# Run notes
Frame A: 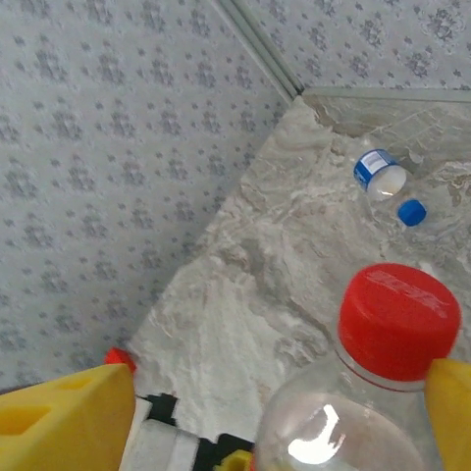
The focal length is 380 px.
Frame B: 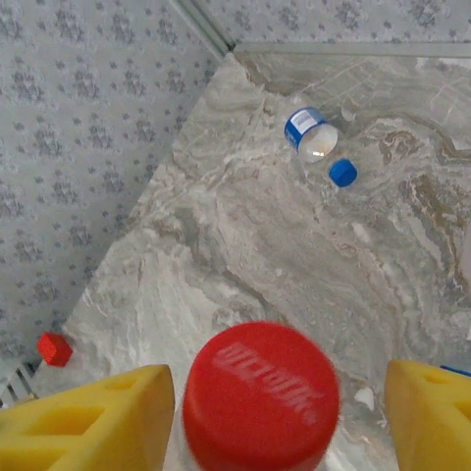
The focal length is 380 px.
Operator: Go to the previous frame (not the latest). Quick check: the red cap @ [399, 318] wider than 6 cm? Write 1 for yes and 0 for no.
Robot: 0
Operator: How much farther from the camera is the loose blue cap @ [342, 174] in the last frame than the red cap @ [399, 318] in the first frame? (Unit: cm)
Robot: 36.0 cm
